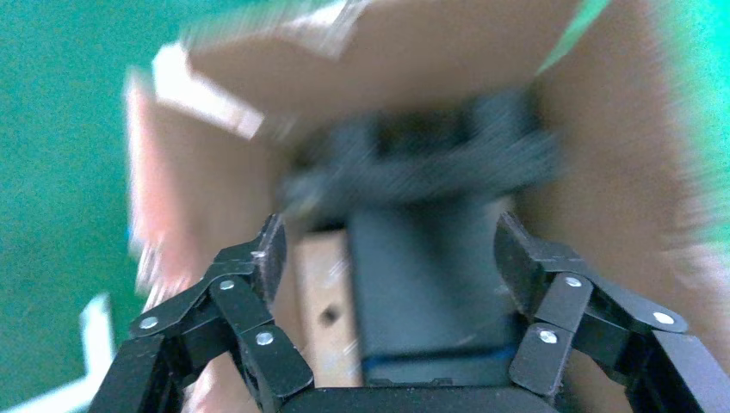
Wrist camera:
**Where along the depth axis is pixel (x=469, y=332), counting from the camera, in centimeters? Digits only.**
38.1

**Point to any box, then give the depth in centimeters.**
(x=325, y=317), 39.4 centimetres

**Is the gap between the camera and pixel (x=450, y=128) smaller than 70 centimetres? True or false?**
True.

